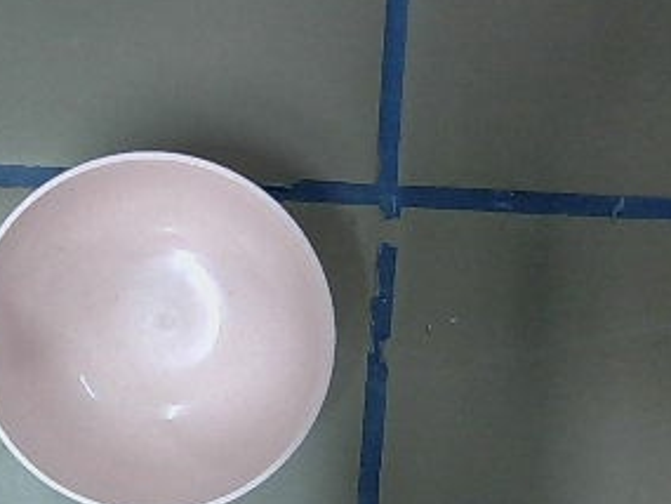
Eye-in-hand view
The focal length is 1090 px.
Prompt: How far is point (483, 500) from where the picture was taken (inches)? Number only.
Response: 20.3

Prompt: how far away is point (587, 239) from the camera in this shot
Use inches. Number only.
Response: 20.1

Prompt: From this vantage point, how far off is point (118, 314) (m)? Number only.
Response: 0.490

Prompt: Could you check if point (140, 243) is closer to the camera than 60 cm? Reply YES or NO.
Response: YES

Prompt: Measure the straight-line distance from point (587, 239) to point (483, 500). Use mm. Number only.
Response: 131

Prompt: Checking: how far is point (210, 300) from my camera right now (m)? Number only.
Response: 0.494

